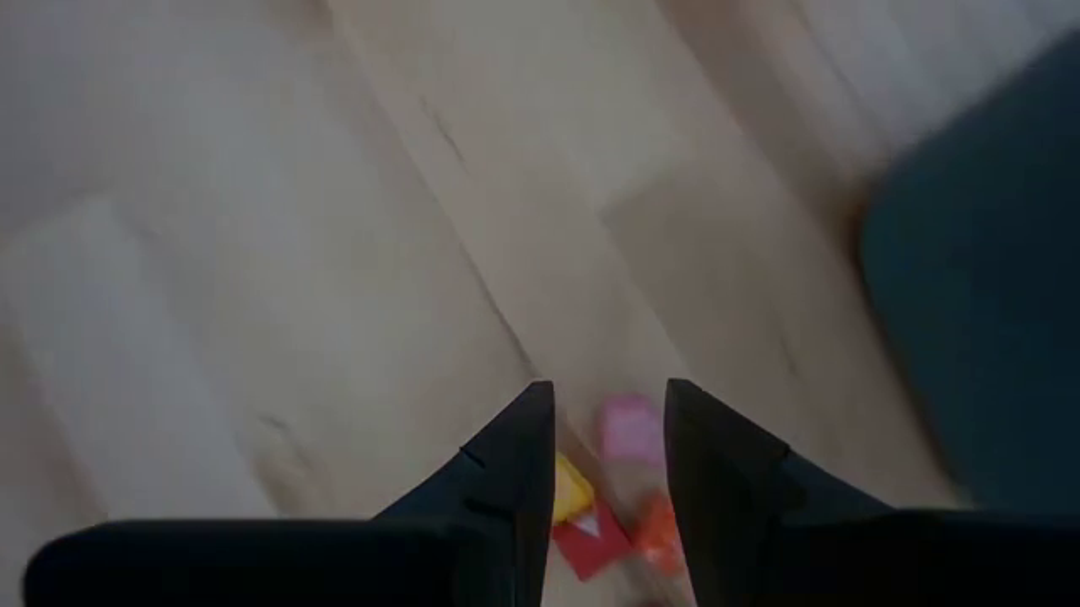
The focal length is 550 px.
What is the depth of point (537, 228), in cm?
18.8
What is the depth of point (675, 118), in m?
0.199
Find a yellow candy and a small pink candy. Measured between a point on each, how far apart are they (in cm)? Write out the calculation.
Yellow candy: at (571, 486), depth ≈ 16.8 cm
Small pink candy: at (631, 427), depth ≈ 18.3 cm
Gap across the image ≈ 2.6 cm
Depth gap = 18.3 - 16.8 = 1.5 cm
Straight-line distance = √(gap across the image² + depth gap²) = √(2.6² + 1.5²) = 3.0 cm
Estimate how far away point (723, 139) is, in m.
0.201
